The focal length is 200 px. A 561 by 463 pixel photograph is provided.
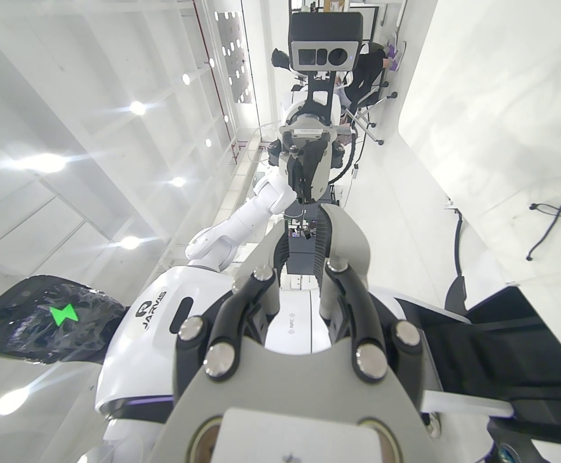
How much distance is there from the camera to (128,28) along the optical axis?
11.825 feet

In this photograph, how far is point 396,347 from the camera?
64mm

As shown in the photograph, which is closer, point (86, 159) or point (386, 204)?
point (386, 204)

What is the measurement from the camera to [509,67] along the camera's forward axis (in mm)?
232

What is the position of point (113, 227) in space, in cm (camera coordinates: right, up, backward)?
(-316.9, 11.6, -416.7)

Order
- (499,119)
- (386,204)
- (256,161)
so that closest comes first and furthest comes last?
(499,119) → (386,204) → (256,161)

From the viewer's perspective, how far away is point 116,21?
3431mm

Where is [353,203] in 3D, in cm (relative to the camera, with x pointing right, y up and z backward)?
(142.1, 54.6, -368.9)

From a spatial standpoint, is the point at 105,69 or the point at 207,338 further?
the point at 105,69

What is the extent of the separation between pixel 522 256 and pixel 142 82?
5.612 meters

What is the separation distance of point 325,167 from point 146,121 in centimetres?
522.6

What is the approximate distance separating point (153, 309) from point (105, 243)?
4637 mm

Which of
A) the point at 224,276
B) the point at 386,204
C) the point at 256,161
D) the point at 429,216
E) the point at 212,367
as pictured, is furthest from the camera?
the point at 256,161

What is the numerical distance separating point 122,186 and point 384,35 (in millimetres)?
4787

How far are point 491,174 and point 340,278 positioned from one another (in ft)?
1.169

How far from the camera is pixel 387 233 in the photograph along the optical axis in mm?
2163

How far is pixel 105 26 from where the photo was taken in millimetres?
3329

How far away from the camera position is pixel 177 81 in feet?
15.050

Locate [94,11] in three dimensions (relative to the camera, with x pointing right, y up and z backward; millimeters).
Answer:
(-2909, 3473, -3159)

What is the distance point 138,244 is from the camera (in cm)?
447.8

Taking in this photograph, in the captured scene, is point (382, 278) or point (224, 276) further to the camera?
point (382, 278)

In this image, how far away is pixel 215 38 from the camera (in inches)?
199.73

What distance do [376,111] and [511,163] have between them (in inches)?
118.08
